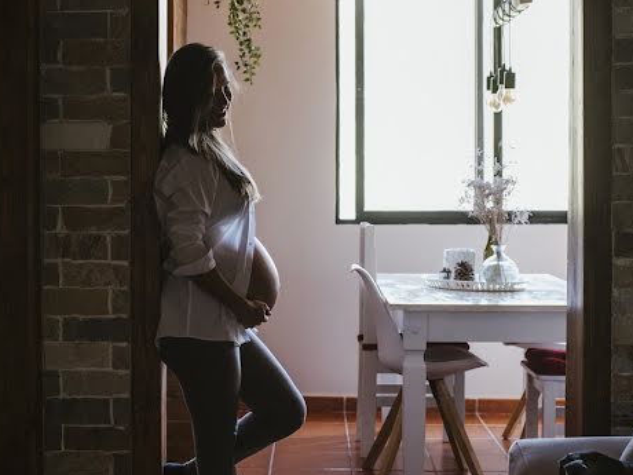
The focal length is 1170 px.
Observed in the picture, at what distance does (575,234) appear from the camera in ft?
11.7

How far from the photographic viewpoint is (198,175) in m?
3.38

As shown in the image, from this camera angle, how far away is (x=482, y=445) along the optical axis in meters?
5.52

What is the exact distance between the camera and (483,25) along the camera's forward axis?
6356 mm

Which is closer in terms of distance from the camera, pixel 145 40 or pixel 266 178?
pixel 145 40

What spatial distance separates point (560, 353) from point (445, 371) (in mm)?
509

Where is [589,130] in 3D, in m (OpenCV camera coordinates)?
(0.79, -0.31, 3.48)

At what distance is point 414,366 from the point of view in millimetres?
4603

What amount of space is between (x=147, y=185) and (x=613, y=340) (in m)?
1.44

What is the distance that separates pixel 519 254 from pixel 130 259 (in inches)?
124

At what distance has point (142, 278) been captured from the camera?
11.4 feet

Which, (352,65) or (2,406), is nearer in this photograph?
(2,406)

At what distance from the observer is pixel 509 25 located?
20.8ft

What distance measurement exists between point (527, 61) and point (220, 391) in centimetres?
355

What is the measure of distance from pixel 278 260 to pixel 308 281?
0.19 metres

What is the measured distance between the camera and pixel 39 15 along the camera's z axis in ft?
11.2

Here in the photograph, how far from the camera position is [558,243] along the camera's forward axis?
620 centimetres

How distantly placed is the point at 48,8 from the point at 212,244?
2.79 feet

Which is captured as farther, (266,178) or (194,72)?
(266,178)

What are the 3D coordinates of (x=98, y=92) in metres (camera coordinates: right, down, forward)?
(-0.65, -0.43, 3.44)

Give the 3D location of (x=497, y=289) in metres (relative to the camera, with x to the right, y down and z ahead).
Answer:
(0.75, 0.22, 4.97)
